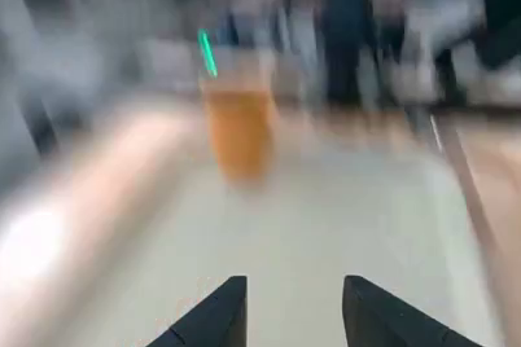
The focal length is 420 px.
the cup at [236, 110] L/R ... Left
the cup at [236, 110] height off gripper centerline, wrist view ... Up 1.4 centimeters
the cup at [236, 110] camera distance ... 47.2 centimeters
